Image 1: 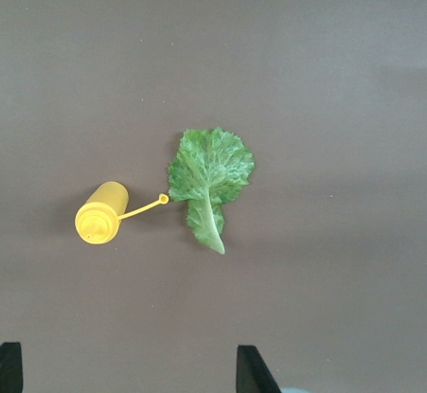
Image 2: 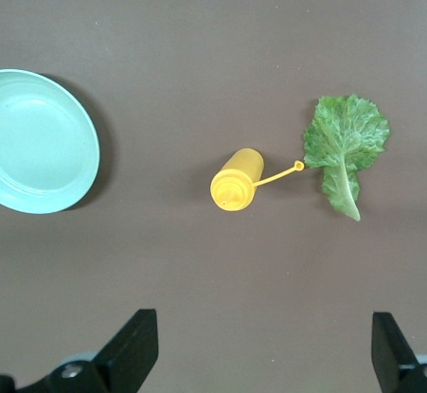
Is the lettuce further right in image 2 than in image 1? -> yes
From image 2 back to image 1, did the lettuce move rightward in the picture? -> no
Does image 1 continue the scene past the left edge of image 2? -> no
